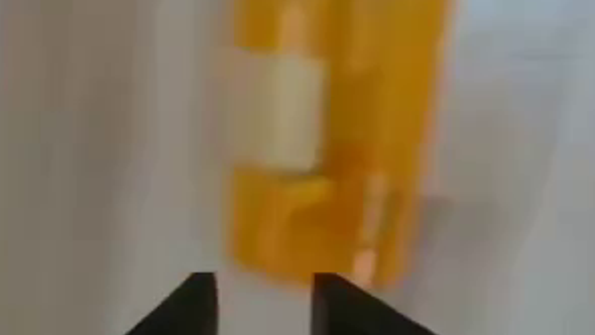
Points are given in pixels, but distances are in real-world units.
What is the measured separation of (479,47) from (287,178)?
55 mm

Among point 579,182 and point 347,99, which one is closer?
point 347,99

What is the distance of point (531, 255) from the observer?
0.532 ft

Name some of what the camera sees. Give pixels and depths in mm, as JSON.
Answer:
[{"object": "white-capped orange pill bottle", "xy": [333, 124], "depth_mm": 135}]

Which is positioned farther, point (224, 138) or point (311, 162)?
point (224, 138)

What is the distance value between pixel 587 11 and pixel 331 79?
2.42 inches

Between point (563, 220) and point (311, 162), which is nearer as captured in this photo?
point (311, 162)

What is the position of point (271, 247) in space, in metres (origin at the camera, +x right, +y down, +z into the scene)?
(-0.006, 0.016, 0.134)

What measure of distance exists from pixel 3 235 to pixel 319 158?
84mm

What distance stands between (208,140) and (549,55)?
3.10 inches

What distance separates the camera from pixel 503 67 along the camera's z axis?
0.155 metres

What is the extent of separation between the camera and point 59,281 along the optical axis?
0.521ft

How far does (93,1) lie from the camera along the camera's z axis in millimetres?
148

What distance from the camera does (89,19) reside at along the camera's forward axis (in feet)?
0.487

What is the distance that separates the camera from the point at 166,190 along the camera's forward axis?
15.6 centimetres

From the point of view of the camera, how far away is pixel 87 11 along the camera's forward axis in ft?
0.486

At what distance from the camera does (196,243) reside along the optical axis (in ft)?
0.520

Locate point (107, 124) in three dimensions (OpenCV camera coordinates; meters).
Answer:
(-0.046, -0.010, 0.153)
